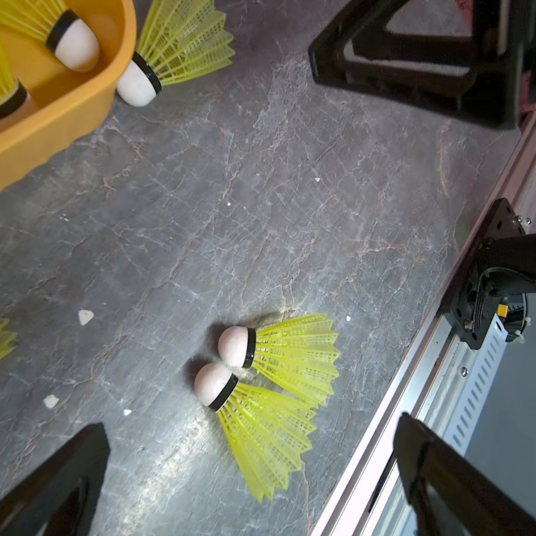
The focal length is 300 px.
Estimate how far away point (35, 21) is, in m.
0.170
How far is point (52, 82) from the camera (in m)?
0.191
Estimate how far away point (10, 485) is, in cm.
16.6
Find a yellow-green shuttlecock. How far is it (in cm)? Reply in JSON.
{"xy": [266, 421], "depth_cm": 19.2}
